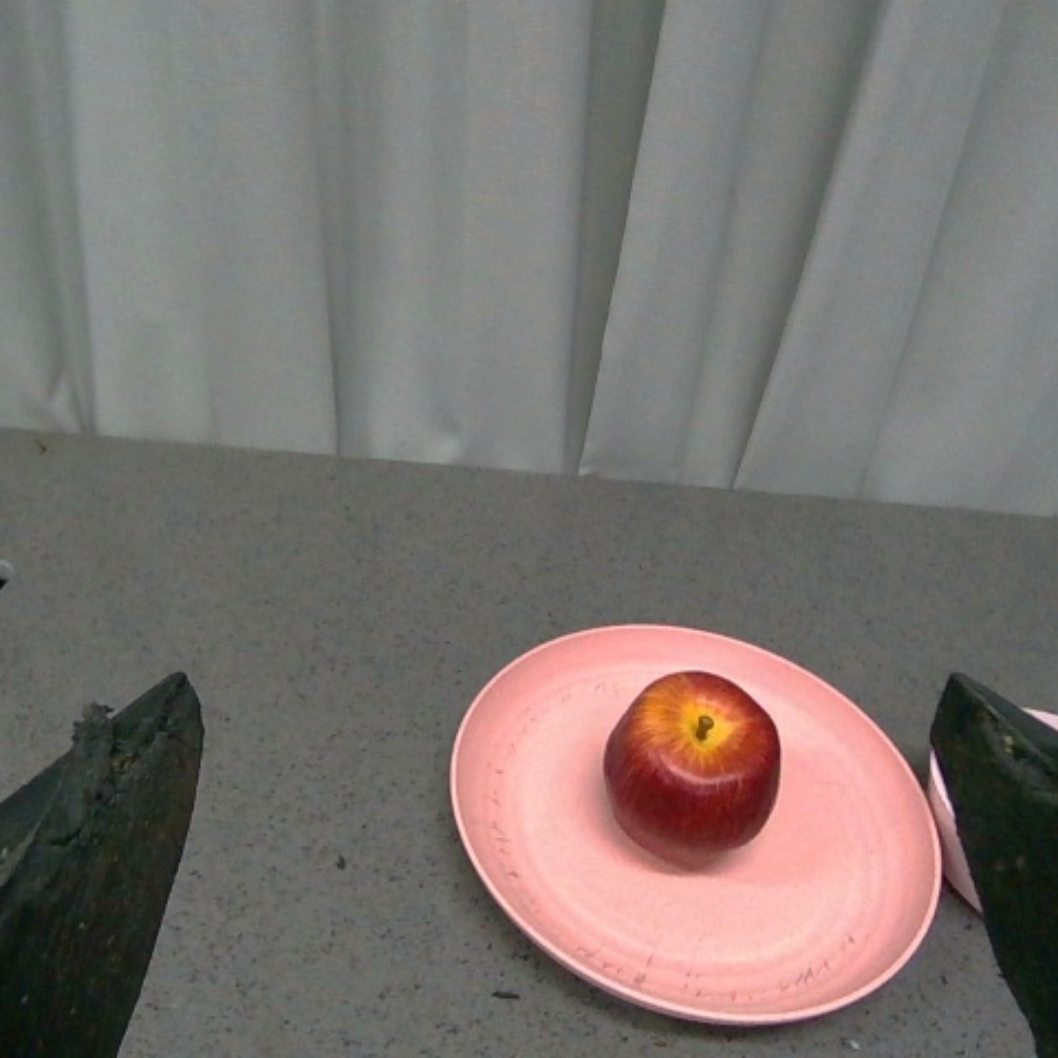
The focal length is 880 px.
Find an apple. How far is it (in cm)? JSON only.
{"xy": [695, 748], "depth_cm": 38.1}
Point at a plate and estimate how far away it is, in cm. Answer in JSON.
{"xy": [799, 924], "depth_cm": 38.9}
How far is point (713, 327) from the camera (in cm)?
65.2
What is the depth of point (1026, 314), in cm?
62.1
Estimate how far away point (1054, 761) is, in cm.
8.1
